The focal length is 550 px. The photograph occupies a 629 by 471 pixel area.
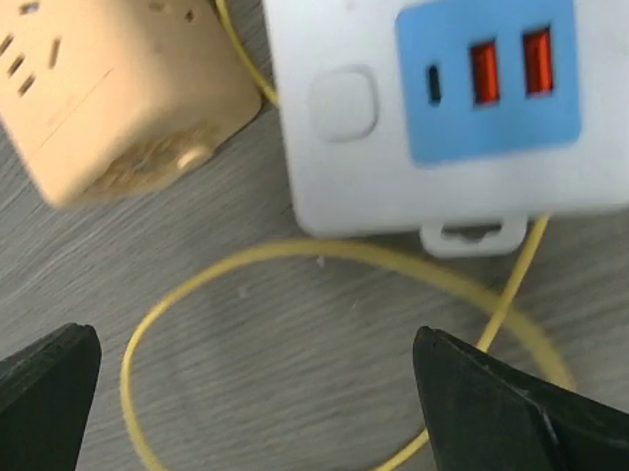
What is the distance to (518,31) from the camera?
0.113 meters

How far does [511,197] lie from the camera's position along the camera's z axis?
119 millimetres

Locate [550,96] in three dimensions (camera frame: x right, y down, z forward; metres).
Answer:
(0.046, -0.027, 0.113)

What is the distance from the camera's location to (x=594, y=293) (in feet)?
0.493

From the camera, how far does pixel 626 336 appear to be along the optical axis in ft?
0.489

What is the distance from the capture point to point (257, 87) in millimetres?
175

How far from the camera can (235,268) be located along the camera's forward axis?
0.646 ft

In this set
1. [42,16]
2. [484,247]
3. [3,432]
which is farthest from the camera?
[484,247]

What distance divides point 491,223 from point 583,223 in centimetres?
2.2

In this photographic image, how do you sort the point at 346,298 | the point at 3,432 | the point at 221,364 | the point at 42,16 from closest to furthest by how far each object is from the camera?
the point at 3,432, the point at 42,16, the point at 346,298, the point at 221,364

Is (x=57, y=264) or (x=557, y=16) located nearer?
(x=557, y=16)

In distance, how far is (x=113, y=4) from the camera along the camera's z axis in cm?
13.3

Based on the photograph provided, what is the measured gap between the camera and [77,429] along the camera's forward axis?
125 millimetres

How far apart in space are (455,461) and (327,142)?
0.078 m

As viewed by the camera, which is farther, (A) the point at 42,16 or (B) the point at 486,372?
(A) the point at 42,16

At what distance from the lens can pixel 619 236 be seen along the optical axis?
0.477 ft

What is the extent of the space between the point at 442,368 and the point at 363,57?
0.240ft

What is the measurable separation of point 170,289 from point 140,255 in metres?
0.019

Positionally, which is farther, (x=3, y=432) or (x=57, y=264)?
(x=57, y=264)

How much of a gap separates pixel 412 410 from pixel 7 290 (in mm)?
201

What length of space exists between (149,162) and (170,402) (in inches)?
4.44

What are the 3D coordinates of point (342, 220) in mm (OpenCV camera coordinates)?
(7, -3, 136)

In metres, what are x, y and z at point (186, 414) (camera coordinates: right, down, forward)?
(-0.054, 0.075, 0.222)
